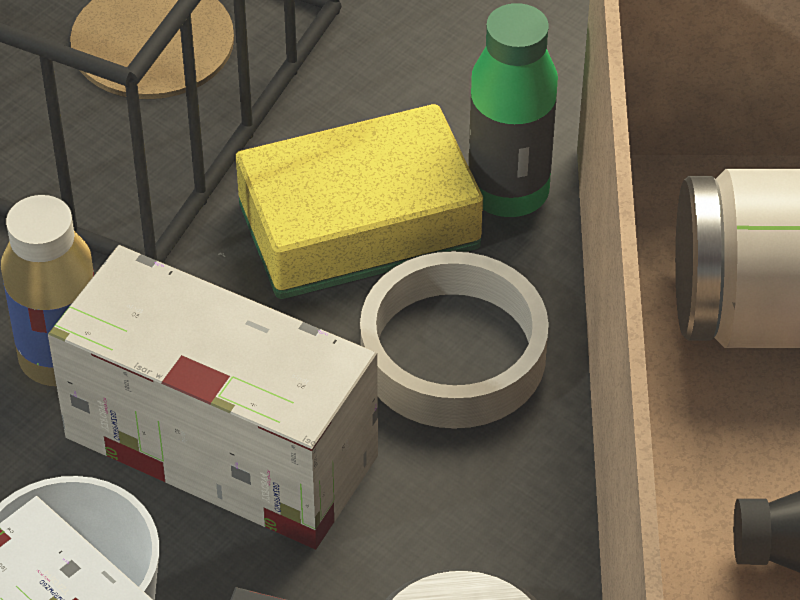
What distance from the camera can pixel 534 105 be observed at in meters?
1.216

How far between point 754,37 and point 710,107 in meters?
0.053

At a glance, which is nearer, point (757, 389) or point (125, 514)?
point (125, 514)

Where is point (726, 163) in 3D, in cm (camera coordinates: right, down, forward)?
(17.1, -7.1, 129.7)

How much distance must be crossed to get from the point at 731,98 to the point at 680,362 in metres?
0.148

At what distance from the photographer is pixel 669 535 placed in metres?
1.148

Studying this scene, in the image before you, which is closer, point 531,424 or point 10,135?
point 531,424

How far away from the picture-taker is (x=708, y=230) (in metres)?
1.161

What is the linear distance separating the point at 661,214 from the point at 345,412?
0.248 metres

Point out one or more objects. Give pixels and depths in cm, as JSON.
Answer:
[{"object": "coaster", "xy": [132, 28], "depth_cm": 135.8}]

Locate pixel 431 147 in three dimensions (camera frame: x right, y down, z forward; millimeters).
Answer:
(16, -77, 1254)

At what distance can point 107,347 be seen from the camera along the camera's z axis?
111.8 centimetres

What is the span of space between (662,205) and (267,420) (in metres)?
0.287

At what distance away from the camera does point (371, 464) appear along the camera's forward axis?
3.854 feet

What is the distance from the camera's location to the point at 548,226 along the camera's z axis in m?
1.273

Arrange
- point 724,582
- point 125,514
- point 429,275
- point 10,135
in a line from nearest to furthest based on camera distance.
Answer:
point 125,514 < point 724,582 < point 429,275 < point 10,135

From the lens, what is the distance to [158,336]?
1.123m

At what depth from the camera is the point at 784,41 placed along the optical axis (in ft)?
4.055
